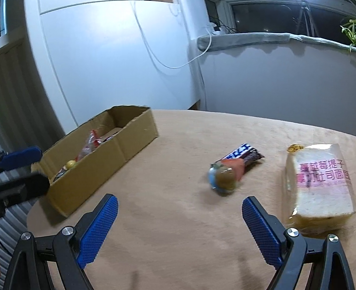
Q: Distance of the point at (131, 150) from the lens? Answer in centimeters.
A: 29.6 cm
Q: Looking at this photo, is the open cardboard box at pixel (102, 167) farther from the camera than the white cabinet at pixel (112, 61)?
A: no
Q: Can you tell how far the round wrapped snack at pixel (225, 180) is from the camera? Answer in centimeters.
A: 19.1 cm
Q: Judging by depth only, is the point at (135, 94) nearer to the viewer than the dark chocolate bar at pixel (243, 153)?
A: no
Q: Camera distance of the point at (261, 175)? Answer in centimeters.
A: 20.4 cm
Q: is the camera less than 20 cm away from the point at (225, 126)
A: no
